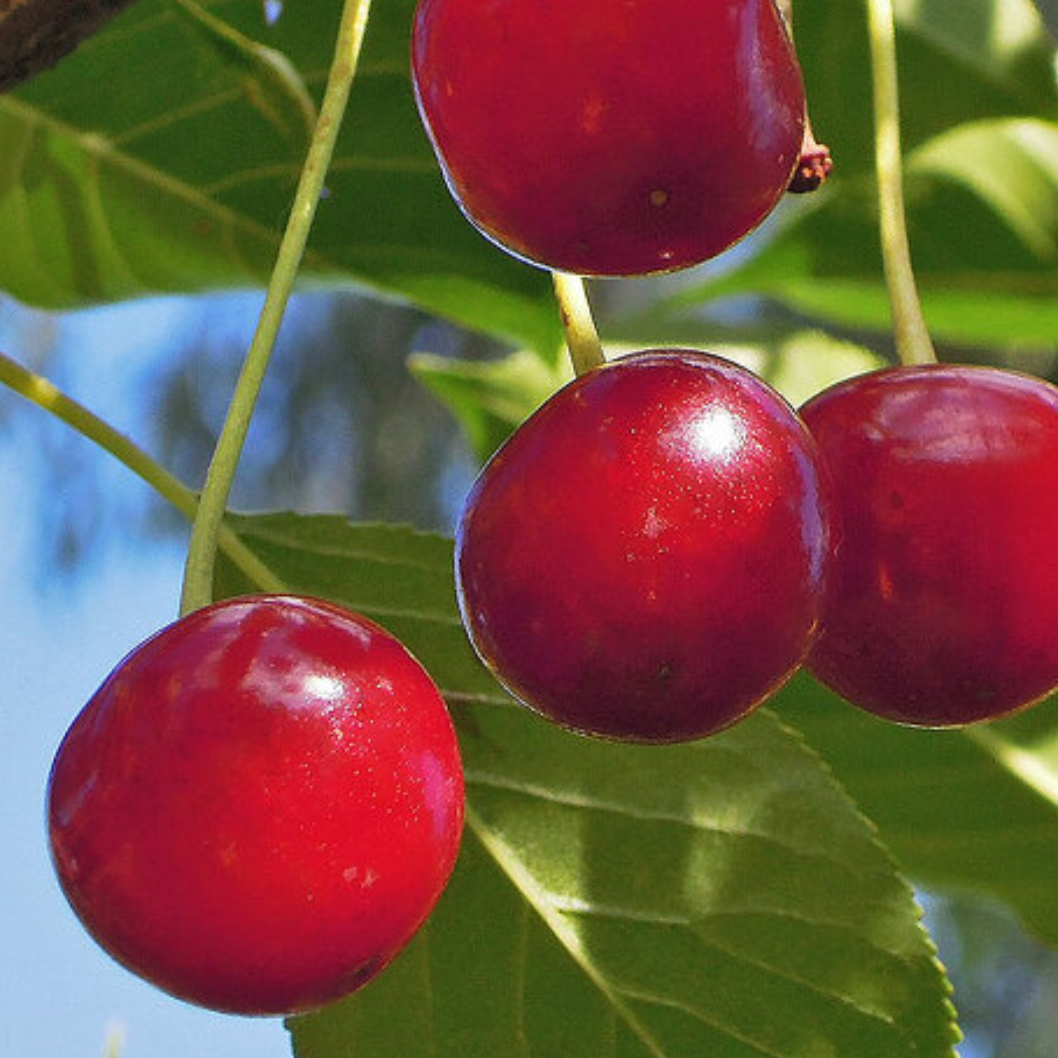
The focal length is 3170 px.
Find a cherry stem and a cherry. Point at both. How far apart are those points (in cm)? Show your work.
Cherry stem: at (299, 210), depth ≈ 15.2 cm
Cherry: at (259, 807), depth ≈ 13.6 cm
Gap in the image plane ≈ 2.6 cm
Depth gap = 15.2 - 13.6 = 1.6 cm
Distance = √(gap in the image plane² + depth gap²) = √(2.6² + 1.6²) = 3.1 cm
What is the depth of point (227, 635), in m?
0.14
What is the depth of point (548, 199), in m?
0.14
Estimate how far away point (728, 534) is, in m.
0.14
